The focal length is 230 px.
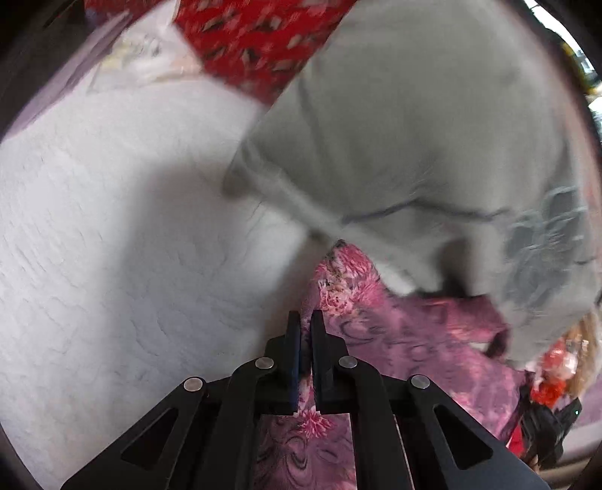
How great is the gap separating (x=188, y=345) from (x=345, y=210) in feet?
0.42

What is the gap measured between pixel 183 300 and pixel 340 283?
91mm

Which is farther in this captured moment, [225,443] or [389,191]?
[389,191]

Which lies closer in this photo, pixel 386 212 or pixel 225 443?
pixel 225 443

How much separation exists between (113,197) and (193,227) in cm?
6.7

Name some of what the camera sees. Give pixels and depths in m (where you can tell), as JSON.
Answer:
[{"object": "red patterned cloth", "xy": [256, 42]}, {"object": "white quilted bedspread", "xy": [113, 245], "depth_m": 0.108}, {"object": "large grey pillow", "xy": [433, 151], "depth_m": 0.108}, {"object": "pink floral garment", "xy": [414, 347], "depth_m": 0.140}]

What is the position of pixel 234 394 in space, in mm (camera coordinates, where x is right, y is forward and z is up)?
(-21, 61, -45)

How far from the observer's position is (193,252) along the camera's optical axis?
0.443ft

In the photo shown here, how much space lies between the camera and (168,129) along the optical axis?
0.16 meters

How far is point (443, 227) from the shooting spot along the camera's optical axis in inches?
5.41

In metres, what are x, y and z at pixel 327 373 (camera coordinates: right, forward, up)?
(0.009, 0.075, -0.044)

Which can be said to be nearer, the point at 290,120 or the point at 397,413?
the point at 397,413

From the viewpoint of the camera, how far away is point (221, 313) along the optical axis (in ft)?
0.42

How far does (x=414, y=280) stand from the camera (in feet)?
0.56

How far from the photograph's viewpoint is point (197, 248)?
0.14 meters

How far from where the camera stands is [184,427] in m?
0.05

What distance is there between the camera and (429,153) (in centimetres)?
11.0
